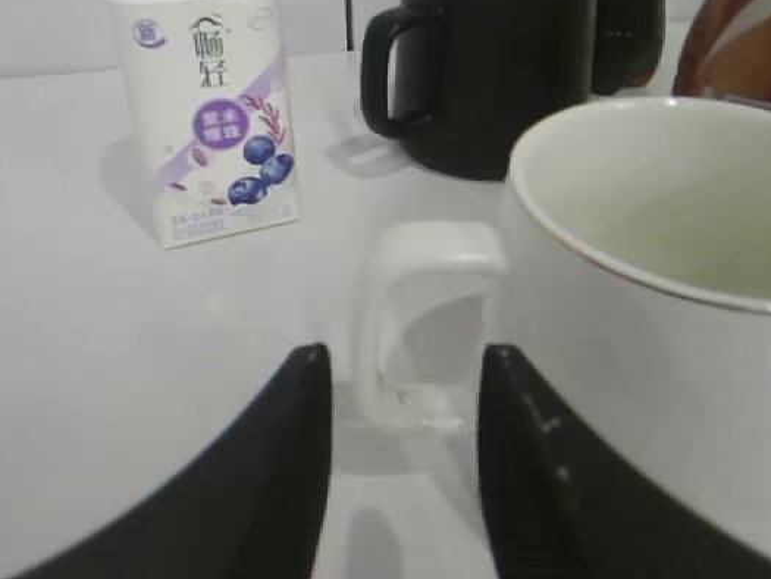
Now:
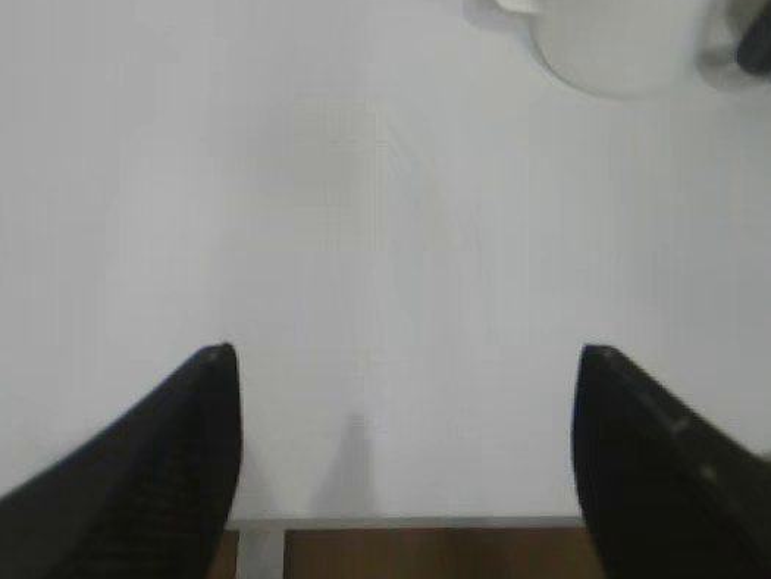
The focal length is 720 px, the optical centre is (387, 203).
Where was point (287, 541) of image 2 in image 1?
out of view
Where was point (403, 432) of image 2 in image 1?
out of view
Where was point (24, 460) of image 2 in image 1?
out of view
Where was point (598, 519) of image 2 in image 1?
on the gripper
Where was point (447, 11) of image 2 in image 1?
hidden
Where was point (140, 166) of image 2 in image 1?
out of view
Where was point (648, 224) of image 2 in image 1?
out of view
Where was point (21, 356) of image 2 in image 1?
out of view
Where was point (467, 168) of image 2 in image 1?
out of view
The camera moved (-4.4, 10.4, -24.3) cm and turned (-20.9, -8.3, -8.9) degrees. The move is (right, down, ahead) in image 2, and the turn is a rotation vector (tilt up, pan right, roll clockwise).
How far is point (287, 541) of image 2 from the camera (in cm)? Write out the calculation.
Match in image 1: out of view, so can't triangulate
Depth by eye ~ 26.5 cm
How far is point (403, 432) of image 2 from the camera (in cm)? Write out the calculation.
Match in image 1: out of view, so can't triangulate
Depth by eye ~ 28.8 cm
